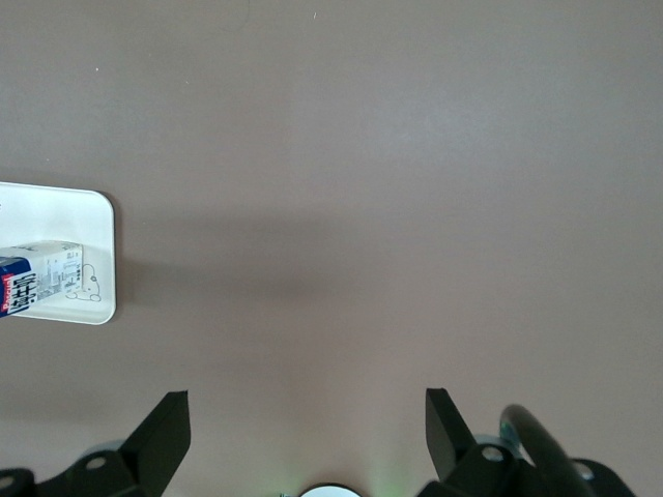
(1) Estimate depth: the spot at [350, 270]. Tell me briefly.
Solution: From the viewpoint of this photo, the spot at [350, 270] is 62.2cm away.
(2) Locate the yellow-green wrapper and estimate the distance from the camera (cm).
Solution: I can't find the yellow-green wrapper in this picture.
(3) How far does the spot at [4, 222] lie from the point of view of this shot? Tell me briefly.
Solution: The spot at [4, 222] appears at a camera distance of 63.7cm.
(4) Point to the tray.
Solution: [52, 212]
